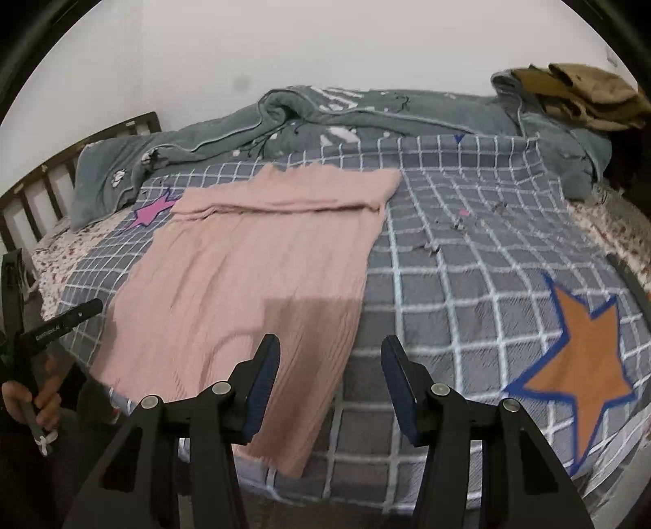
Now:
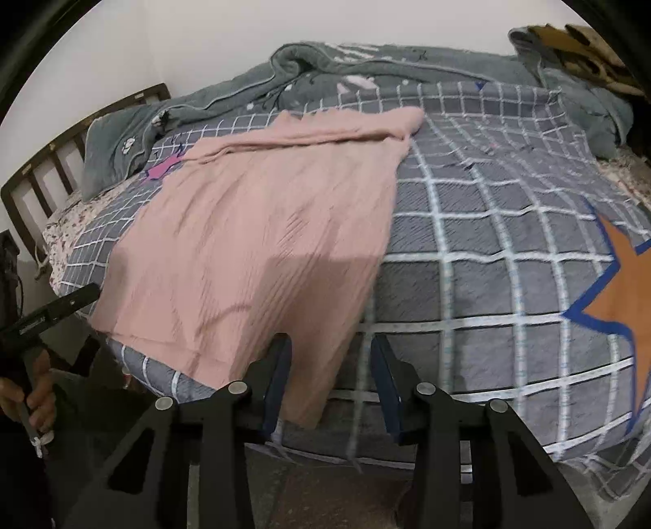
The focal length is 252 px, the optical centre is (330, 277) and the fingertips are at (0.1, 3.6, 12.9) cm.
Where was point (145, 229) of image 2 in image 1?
[139, 289]
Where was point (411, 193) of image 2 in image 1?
[378, 287]
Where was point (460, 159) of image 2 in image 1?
[429, 239]
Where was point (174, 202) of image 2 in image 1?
[166, 265]
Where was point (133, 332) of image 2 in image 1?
[137, 390]
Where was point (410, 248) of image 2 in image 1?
[374, 344]
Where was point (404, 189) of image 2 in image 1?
[372, 282]
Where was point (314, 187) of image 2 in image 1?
[294, 264]
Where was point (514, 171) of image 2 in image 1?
[478, 251]
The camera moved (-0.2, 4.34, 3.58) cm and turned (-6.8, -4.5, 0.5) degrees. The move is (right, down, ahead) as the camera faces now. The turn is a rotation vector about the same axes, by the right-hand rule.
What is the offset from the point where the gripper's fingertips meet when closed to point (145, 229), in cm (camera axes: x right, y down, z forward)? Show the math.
In image 1: (139, 289)
Lens distortion: too large to triangulate
Depth ≈ 23.0 cm
Right of the camera ≈ -21.6 cm
Down from the camera ≈ -5.6 cm
Offset = (right, down, depth) - fingertips = (-21.6, -5.6, 23.0) - (0.1, 3.6, 12.9) = (-21.7, -9.2, 10.1) cm
Between the fingers? no
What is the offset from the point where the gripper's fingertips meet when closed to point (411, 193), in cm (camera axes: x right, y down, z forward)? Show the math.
In image 1: (378, 287)
Lens distortion: too large to triangulate
Depth ≈ 17.2 cm
Right of the camera ≈ 6.0 cm
Down from the camera ≈ -6.2 cm
Offset = (right, down, depth) - fingertips = (6.0, -6.2, 17.2) - (0.1, 3.6, 12.9) = (5.9, -9.8, 4.3) cm
Between the fingers? no
